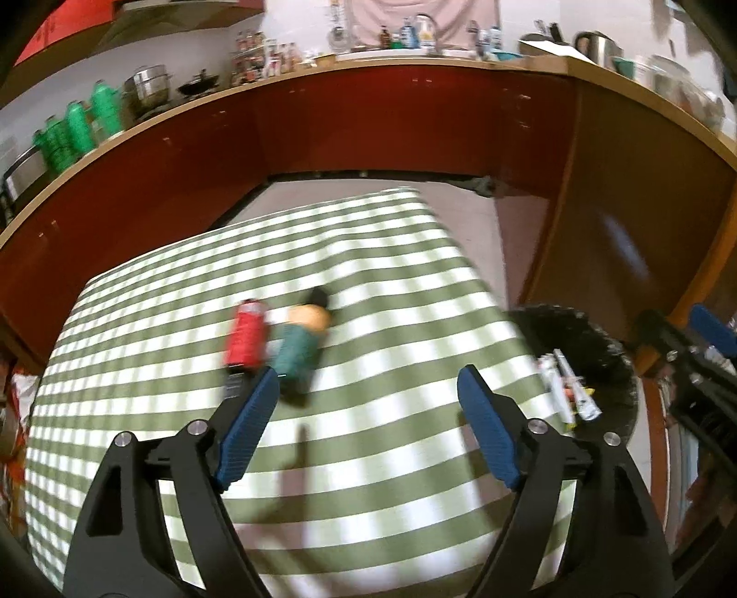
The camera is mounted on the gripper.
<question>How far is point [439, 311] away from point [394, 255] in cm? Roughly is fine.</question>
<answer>They're about 7 cm apart.</answer>
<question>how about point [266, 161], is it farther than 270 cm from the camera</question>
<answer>Nope.</answer>
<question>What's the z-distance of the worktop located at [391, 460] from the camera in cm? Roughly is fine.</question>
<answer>12 cm or so.</answer>
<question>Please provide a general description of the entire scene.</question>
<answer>The photograph shows a kitchen in which a table covered with a green and white patterned cloth occupies the foreground, with two small cylindrical objects lying on it. Dark red cabinets beneath a counter crowded with kitchenware line the background, and a black bin stands to the right of the table. Black gripper parts with blue pads are visible along the lower and right edges.</answer>
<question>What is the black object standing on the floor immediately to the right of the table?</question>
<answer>It is a waste bin with a black lining.</answer>
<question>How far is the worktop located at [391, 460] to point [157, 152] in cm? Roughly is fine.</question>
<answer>Around 144 cm.</answer>
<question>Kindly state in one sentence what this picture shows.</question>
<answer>The picture shows a robotic or hand-held gripper positioned before a cloth-covered table with two small cylindrical objects on it in a kitchen.</answer>
